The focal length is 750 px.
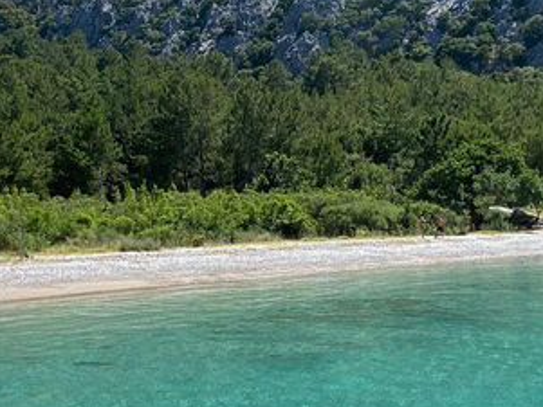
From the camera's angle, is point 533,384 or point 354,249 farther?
point 354,249

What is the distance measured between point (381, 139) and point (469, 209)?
1384 centimetres

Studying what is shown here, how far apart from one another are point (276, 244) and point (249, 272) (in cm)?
762

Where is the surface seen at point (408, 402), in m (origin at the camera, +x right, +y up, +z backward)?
(2.68, -3.86, -14.96)

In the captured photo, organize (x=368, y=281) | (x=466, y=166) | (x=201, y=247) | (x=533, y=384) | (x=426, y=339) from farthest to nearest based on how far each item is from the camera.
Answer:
(x=466, y=166)
(x=201, y=247)
(x=368, y=281)
(x=426, y=339)
(x=533, y=384)

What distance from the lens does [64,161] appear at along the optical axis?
52.1 m

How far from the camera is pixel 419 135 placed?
6082 centimetres

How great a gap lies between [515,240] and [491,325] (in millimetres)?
28735

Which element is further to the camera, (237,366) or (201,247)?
(201,247)

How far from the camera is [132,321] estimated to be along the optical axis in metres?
23.6

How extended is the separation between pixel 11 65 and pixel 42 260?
50100 mm

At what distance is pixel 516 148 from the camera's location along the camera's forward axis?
58.5 m

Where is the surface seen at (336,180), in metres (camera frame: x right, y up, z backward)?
(4.87, 1.75, -55.86)

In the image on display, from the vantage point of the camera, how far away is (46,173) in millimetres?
49529

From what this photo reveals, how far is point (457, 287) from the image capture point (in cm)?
3124

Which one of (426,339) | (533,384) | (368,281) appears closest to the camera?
(533,384)

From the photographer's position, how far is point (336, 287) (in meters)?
31.5

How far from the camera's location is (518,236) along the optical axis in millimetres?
51385

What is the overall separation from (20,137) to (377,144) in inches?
1240

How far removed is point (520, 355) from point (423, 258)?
74.1ft

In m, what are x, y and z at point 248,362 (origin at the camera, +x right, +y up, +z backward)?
(-0.56, -3.77, -18.20)

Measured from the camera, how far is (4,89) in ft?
218
